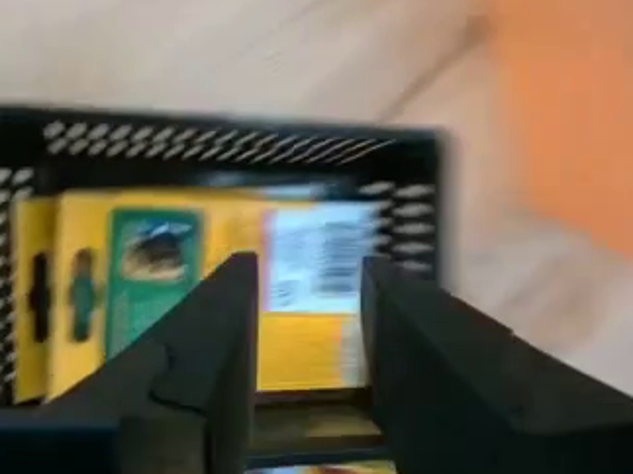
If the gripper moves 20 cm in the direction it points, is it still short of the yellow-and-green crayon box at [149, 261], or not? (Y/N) N
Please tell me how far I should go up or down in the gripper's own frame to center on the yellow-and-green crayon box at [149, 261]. down by 4.9 cm
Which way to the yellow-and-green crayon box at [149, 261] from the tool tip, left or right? left
